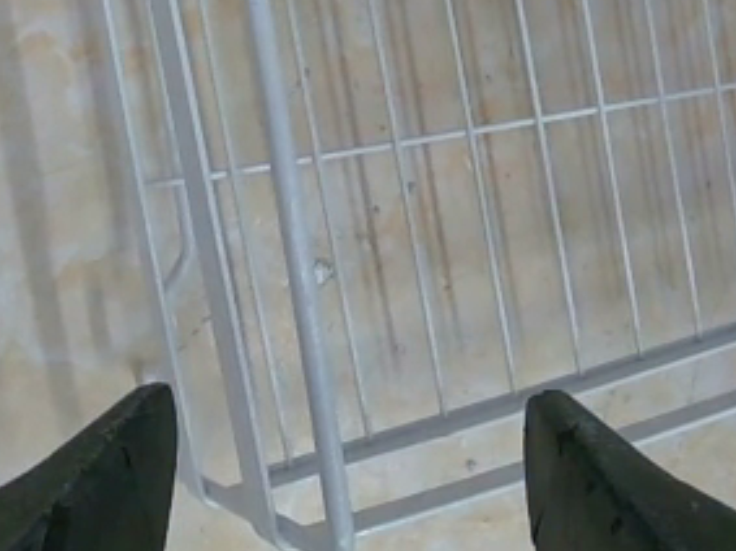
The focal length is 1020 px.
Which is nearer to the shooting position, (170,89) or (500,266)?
(170,89)

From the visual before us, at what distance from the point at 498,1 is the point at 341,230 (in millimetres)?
107

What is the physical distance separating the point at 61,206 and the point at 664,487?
9.53 inches

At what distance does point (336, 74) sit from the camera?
349 mm

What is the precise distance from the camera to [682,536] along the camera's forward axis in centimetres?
9.1

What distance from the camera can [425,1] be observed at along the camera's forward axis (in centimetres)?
36.4

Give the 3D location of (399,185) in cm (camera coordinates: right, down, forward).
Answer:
(1.1, -3.2, 35.9)

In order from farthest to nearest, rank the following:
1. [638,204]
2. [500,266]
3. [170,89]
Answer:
[638,204]
[500,266]
[170,89]

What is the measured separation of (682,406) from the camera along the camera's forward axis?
415 mm

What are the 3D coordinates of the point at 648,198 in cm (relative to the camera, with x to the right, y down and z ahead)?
(11.2, -3.1, 40.8)

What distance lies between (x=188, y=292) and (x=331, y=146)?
2.77 inches

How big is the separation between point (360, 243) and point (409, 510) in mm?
96

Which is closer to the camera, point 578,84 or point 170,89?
point 170,89

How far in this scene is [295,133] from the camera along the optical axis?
0.342 meters

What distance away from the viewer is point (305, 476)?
0.338 m

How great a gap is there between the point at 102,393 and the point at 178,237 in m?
0.054

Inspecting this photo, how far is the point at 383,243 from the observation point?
1.169ft

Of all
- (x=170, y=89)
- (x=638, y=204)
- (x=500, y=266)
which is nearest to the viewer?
(x=170, y=89)

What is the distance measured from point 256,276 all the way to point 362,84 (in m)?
0.078

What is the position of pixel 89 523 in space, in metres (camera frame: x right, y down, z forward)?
(-0.028, 0.025, 0.101)

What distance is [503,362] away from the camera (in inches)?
14.86

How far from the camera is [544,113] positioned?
38.6 centimetres
